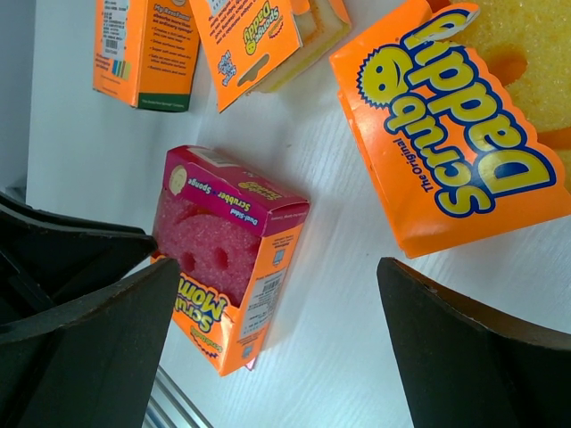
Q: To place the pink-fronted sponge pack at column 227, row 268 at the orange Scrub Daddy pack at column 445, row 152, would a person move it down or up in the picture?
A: up
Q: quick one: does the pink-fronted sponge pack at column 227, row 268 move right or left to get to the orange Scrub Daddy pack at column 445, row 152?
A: right
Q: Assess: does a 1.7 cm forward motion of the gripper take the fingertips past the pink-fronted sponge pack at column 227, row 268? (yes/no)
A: No.
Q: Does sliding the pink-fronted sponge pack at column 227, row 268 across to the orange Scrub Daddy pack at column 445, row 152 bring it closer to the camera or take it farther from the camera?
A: closer
